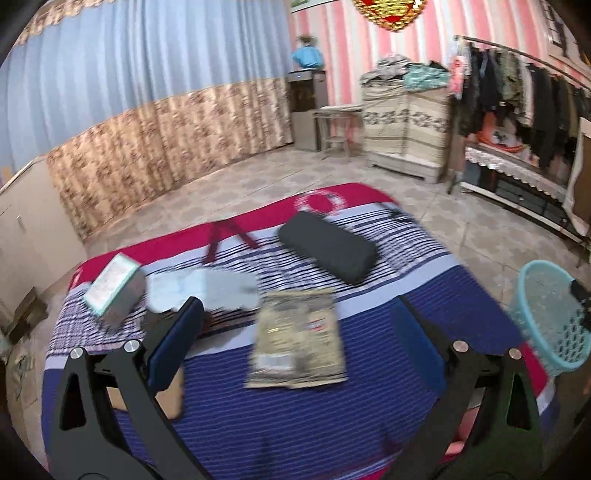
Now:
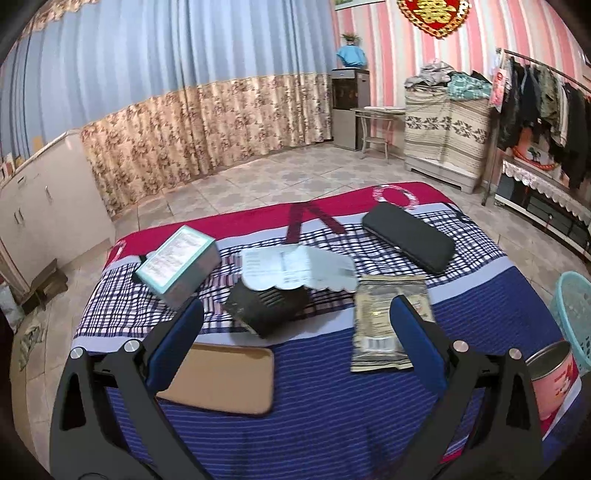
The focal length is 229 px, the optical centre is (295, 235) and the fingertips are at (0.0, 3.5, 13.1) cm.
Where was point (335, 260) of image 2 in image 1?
[236, 279]
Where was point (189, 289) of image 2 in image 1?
[124, 310]
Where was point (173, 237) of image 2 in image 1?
[109, 265]
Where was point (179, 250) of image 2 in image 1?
[113, 277]
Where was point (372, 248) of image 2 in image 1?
[288, 260]
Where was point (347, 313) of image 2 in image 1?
[250, 329]
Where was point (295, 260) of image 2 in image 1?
[192, 283]
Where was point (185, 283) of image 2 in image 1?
[119, 306]
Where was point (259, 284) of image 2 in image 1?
[160, 307]
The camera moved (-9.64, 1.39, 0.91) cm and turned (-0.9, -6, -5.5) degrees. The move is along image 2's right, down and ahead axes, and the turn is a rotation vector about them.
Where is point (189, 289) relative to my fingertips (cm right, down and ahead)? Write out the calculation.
Match in image 1: (124, 310)
Lens distortion: too large to triangulate
Depth ~ 27.8 cm
Right of the camera ~ -14.2 cm
Down from the camera ~ 7.2 cm
From the fingertips = (right, down, depth) - fingertips = (-14.2, 7.2, 27.8) - (0.0, 3.5, 13.1) = (-14.2, 3.7, 14.7) cm
Is that point where the fingertips would close? no
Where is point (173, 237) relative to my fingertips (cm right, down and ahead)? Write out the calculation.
Match in image 1: (109, 265)
Lens distortion: too large to triangulate
Depth ~ 30.2 cm
Right of the camera ~ -18.0 cm
Down from the camera ~ 0.3 cm
From the fingertips = (right, down, depth) - fingertips = (-18.0, 0.3, 30.2) - (0.0, 3.5, 13.1) = (-18.0, -3.2, 17.1) cm
Is that point where the fingertips would close? no
